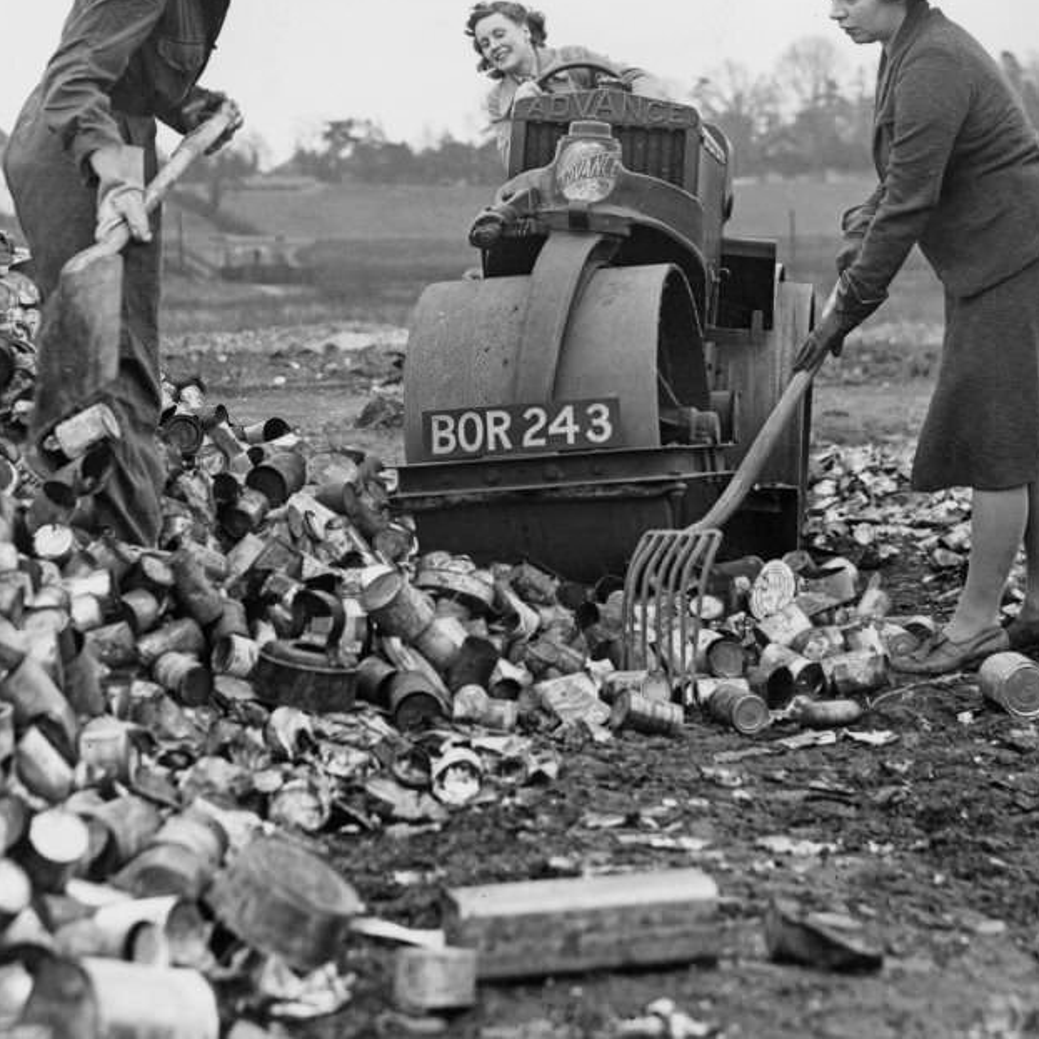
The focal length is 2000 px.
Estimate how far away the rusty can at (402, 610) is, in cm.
496.9
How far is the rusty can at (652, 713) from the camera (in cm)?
480.1
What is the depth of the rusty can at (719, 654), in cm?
534.0
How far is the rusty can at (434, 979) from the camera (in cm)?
307.4
